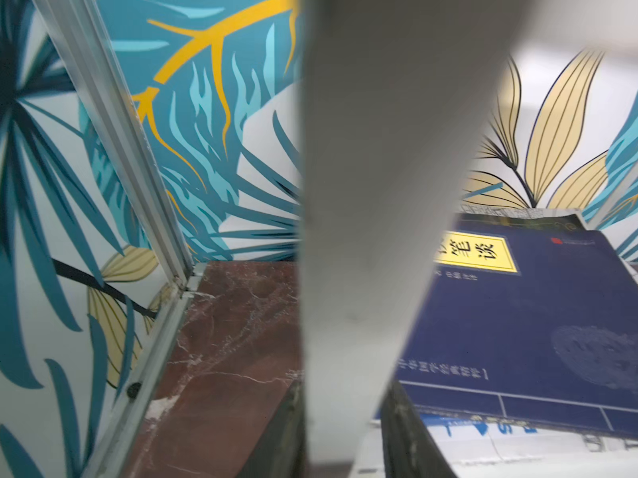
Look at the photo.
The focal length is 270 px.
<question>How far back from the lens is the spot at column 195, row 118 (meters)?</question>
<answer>0.343</answer>
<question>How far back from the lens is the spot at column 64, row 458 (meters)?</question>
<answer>0.288</answer>
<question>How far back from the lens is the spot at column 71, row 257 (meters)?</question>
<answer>0.293</answer>
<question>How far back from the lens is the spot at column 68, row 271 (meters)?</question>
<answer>0.291</answer>
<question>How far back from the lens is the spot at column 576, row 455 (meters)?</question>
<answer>0.121</answer>
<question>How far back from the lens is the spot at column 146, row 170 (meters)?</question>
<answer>0.356</answer>
